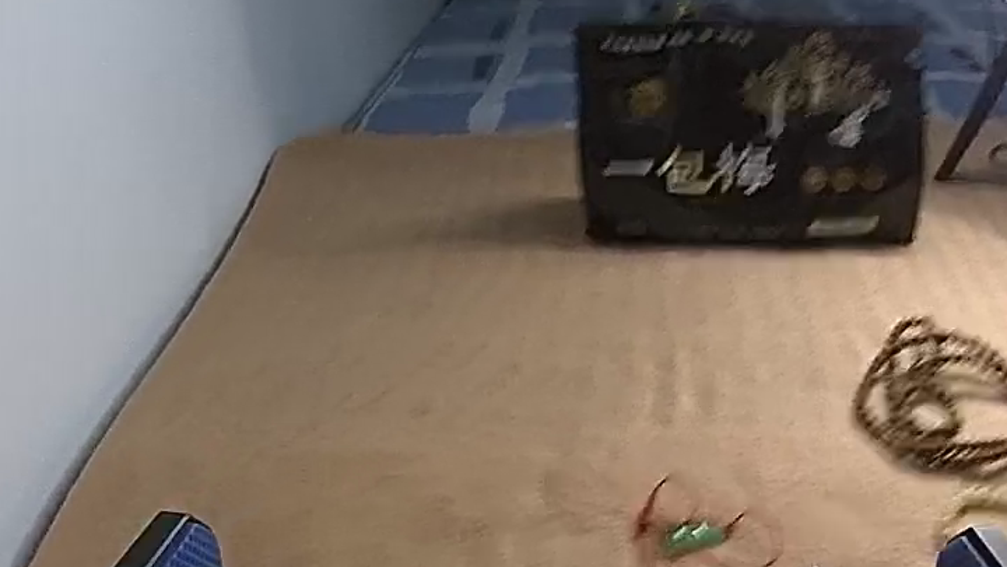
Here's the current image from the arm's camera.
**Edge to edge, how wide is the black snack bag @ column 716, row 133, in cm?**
14.7 centimeters

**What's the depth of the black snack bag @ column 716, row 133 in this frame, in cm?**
56.4 centimeters

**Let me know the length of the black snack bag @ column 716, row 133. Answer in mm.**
234 millimeters

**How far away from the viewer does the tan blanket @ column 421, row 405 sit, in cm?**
46.6 centimeters

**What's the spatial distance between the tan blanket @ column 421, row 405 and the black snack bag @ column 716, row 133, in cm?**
26.3 centimeters

